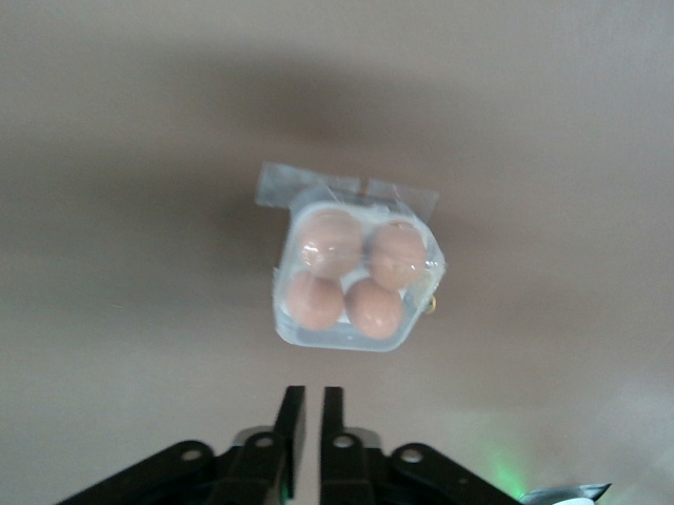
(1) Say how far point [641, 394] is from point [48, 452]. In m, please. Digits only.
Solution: 0.719
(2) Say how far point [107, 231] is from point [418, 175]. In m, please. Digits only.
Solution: 0.212
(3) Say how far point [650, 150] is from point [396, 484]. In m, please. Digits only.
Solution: 0.348
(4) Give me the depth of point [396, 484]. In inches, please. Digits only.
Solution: 4.2
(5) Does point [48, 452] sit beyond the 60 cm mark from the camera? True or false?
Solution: false
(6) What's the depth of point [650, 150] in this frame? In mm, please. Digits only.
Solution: 322
